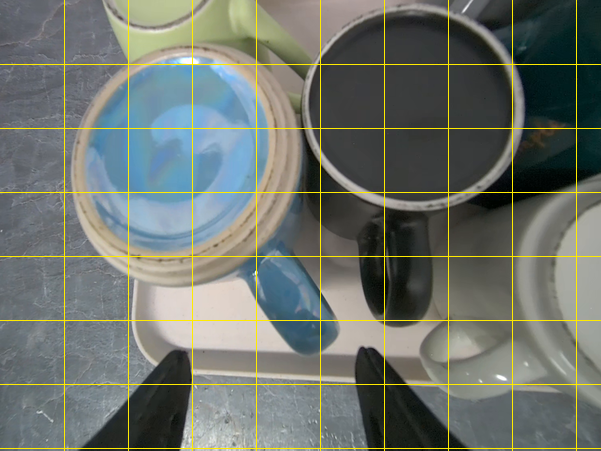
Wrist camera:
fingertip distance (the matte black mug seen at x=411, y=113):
9.9 centimeters
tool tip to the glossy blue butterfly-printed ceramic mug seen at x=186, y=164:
7.0 centimeters
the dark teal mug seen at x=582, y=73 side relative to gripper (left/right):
right
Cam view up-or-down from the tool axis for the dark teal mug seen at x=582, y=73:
up
